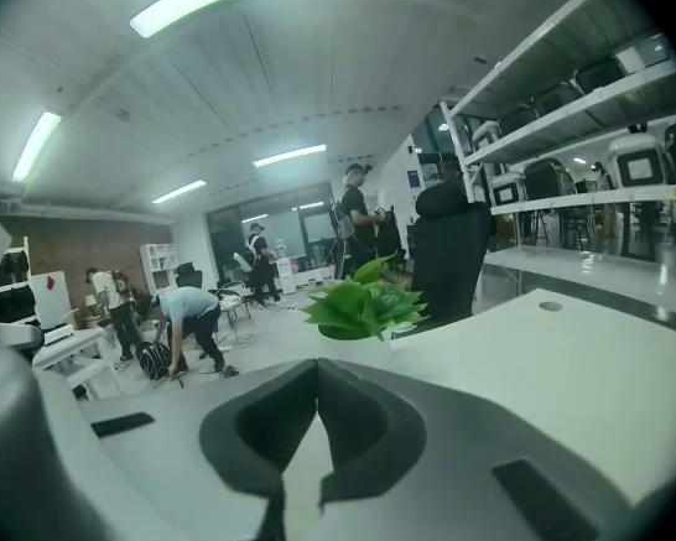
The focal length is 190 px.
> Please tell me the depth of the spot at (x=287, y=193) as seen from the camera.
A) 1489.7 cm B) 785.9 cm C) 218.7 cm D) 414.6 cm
D
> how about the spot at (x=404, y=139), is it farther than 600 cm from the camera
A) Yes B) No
B
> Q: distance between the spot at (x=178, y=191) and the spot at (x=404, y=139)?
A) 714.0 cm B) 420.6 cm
B
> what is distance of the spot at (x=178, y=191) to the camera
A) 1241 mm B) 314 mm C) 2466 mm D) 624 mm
C
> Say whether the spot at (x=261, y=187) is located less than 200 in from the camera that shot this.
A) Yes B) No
A
